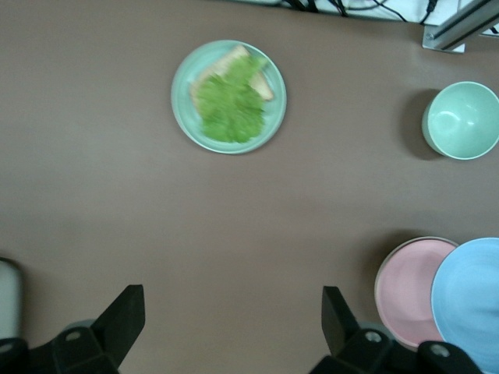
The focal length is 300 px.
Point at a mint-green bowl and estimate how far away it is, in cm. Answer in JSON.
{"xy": [461, 116], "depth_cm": 55.6}
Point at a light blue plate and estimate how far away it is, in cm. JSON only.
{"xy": [188, 117], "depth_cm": 54.1}
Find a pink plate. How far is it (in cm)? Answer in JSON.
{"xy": [406, 274], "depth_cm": 55.8}
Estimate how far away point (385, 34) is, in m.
0.555
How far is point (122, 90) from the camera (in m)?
0.548
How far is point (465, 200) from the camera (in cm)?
57.7
